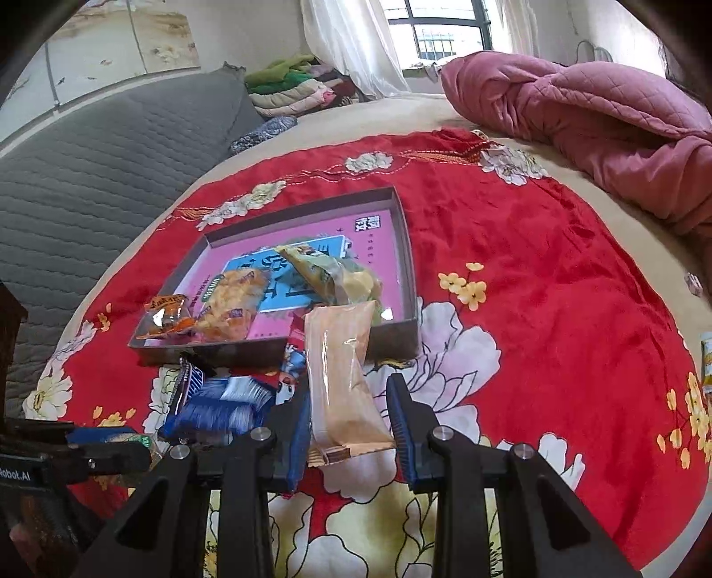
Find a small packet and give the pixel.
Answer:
(705, 365)

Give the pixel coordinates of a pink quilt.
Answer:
[578, 121]

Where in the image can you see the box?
[400, 249]

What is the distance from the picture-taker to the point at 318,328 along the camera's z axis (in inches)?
4.72

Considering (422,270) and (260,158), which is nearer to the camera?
(422,270)

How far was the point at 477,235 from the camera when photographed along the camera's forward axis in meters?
0.252

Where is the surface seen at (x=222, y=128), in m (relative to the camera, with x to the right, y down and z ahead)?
(-0.676, -0.944, 1.060)

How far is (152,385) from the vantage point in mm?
217

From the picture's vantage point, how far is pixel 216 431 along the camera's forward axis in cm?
13.7

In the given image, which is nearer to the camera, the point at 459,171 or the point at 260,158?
the point at 459,171

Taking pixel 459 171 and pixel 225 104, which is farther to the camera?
pixel 225 104

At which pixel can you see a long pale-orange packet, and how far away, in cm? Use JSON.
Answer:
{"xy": [343, 368], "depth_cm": 10.6}

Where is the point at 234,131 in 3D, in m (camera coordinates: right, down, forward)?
(-0.645, -0.979, 1.152)

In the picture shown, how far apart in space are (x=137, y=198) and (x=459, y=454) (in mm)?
1031

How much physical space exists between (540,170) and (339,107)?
1.501 m

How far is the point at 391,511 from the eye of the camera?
115 mm

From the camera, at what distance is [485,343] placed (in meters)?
0.171

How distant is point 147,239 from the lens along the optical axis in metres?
0.524

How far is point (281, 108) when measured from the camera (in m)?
1.421

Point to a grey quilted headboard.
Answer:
(90, 178)

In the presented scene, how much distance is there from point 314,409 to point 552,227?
12.45 inches

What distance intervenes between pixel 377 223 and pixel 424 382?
21.4cm
